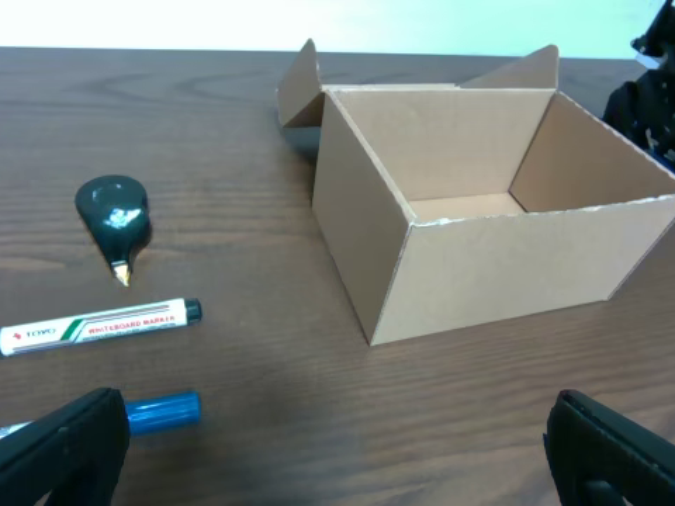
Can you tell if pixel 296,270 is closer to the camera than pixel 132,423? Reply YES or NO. NO
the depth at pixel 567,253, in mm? 272 mm or so.
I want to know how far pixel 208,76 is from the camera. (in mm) Roughly 503 mm.
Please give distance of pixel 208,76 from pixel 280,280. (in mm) It comes to 310 mm.
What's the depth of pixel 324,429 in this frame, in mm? Its depth is about 236 mm.
